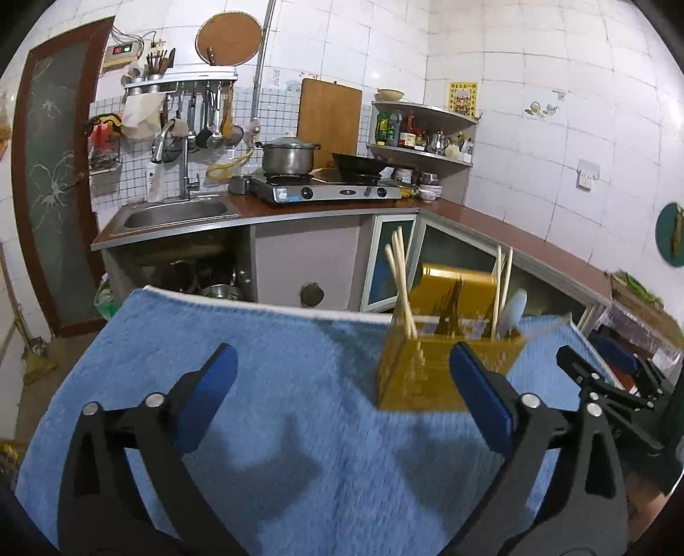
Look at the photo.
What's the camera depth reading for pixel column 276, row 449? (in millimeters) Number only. 231
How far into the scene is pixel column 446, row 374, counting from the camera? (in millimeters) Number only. 258
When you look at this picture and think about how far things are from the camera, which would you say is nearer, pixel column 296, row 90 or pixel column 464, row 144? pixel column 296, row 90
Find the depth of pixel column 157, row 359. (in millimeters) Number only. 300
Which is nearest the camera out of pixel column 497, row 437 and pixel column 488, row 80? pixel column 497, row 437
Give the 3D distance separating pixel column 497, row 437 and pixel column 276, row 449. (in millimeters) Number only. 250
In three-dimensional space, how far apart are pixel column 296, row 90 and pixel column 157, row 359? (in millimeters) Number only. 1513
